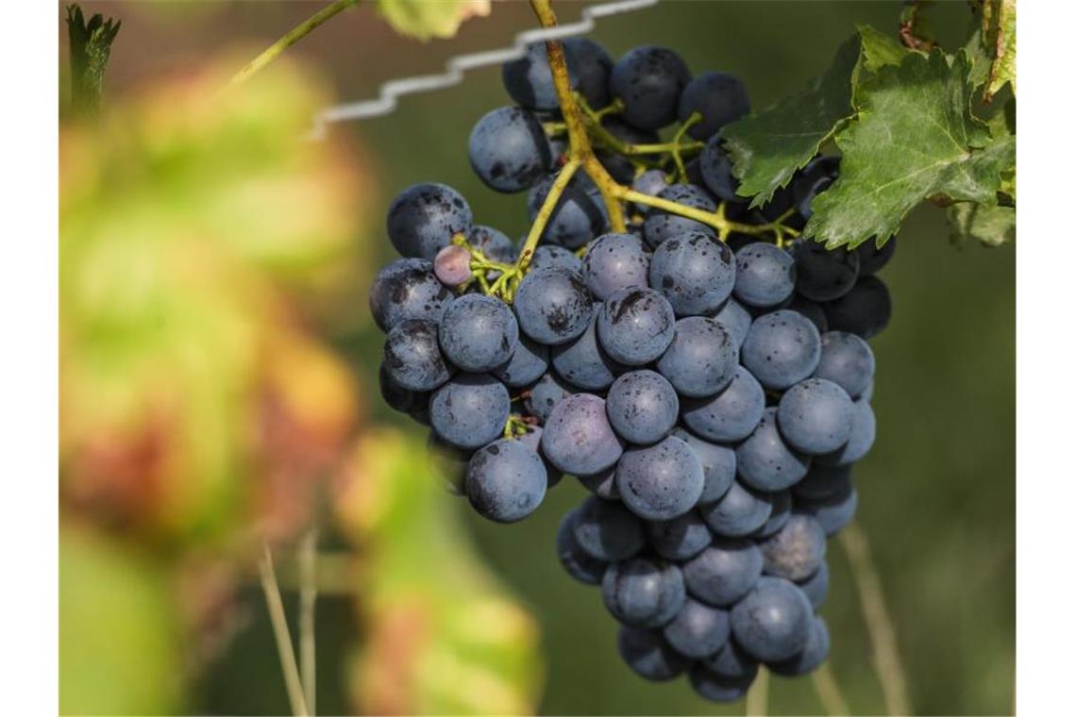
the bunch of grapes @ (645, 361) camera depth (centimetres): 38.9
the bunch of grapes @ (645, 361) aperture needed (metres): 0.106
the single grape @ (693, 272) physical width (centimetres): 1.7
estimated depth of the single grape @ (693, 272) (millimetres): 391
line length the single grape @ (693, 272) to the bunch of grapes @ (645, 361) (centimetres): 2.1
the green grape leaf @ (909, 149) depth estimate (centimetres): 39.9
